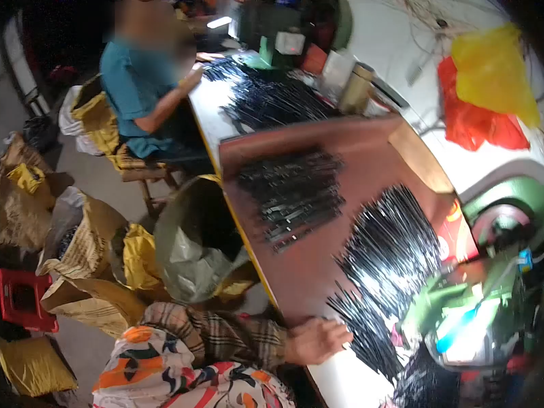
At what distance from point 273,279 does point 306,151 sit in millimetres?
279

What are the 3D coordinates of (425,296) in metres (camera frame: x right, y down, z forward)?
(0.379, 0.214, 0.368)

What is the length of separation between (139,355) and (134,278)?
0.363 m

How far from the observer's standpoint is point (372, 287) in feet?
1.251

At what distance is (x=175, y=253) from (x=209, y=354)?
294 mm

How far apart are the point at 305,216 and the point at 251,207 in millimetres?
115

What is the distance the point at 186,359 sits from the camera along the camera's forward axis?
176mm

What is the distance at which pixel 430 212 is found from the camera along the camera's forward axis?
21.78 inches

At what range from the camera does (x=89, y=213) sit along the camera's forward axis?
1.753ft

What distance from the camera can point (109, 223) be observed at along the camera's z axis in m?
0.641

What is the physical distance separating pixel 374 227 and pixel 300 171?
0.691 ft

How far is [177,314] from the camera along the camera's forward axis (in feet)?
0.778

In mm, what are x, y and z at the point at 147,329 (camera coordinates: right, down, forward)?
(-153, 154, 190)

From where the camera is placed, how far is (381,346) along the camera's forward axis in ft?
1.055

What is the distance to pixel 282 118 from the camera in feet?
1.695

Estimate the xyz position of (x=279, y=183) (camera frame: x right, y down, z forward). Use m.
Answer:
(0.015, -0.043, 0.423)

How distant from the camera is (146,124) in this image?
56.4cm

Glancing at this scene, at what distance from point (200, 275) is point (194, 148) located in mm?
492
